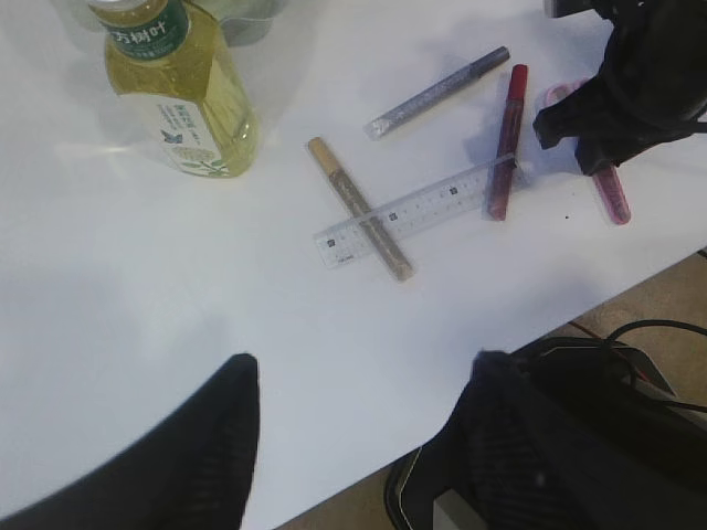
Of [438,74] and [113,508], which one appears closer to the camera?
[113,508]

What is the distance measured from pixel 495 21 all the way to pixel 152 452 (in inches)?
17.98

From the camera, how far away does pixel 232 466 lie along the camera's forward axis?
99 mm

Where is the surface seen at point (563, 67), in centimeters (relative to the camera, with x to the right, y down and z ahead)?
(17.0, -14.4, 44.4)

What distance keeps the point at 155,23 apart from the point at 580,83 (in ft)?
1.086

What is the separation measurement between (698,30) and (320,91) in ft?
0.879

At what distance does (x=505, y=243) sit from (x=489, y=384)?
0.322 meters

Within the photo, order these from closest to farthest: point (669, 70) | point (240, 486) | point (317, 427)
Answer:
1. point (240, 486)
2. point (669, 70)
3. point (317, 427)

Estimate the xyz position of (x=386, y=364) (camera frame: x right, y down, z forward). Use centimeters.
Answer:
(2.3, 8.6, 39.0)

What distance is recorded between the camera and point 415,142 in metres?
0.430

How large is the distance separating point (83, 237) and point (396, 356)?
0.250 metres

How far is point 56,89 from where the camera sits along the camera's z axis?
17.34 inches

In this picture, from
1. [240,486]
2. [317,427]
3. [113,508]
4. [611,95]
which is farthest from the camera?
[317,427]

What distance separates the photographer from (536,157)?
0.427 m

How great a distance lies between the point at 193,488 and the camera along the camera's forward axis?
7.8 cm

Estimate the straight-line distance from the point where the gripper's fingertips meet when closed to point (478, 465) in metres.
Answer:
0.028

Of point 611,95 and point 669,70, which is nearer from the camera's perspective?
point 669,70

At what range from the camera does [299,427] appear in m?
0.381

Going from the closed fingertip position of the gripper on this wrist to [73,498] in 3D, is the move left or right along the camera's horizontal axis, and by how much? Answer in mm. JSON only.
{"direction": "left", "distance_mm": 37}

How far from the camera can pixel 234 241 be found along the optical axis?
0.411 m

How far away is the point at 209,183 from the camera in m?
0.422

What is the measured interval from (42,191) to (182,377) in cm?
18.2

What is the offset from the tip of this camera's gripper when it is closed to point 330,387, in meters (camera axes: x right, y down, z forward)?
(-0.019, 0.069, 0.266)

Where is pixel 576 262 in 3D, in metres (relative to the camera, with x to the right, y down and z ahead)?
(0.165, 0.012, 0.407)

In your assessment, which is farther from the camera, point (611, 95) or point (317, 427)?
point (317, 427)

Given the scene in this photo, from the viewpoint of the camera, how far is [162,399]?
1.261 ft

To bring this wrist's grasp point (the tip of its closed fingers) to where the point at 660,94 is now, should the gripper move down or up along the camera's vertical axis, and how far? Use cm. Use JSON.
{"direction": "up", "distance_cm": 10.8}
